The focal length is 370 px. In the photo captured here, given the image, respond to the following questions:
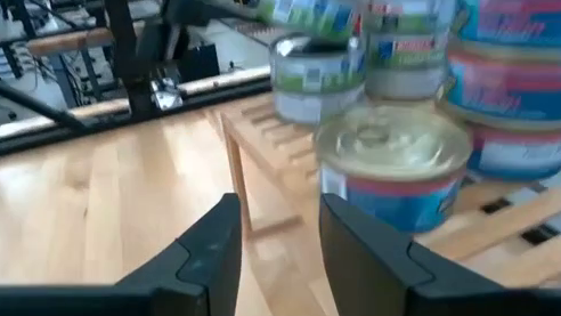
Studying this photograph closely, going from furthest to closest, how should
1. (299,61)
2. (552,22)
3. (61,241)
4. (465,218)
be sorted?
(61,241) → (299,61) → (465,218) → (552,22)

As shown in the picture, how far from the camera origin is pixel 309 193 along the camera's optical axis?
27.0 centimetres

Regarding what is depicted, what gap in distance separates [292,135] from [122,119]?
0.573 meters

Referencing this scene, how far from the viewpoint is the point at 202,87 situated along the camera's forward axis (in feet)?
3.034

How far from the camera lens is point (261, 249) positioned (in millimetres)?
455

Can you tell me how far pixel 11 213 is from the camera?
54.3cm

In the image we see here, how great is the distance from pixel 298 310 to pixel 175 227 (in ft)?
0.682

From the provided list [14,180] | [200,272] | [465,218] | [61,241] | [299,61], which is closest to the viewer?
[200,272]

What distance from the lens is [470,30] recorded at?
0.224m

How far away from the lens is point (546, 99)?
217mm

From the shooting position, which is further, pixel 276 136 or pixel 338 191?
pixel 276 136

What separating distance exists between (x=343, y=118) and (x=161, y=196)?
380 mm

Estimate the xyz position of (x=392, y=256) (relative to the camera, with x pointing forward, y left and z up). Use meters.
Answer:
(0.072, -0.021, -0.018)

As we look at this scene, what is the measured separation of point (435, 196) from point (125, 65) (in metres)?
0.654

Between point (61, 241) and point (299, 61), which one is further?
point (61, 241)

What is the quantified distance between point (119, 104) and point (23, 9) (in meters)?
2.009

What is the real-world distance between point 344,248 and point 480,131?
0.187 meters

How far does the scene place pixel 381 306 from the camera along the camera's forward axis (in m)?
0.075

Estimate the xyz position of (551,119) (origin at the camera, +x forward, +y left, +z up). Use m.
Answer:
(0.222, -0.151, 0.022)

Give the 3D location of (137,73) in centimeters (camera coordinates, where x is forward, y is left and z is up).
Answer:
(71.7, 28.7, 16.9)

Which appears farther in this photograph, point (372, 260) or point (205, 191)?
point (205, 191)

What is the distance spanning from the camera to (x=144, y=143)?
0.723 m

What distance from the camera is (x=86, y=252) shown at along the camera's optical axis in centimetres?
46.0
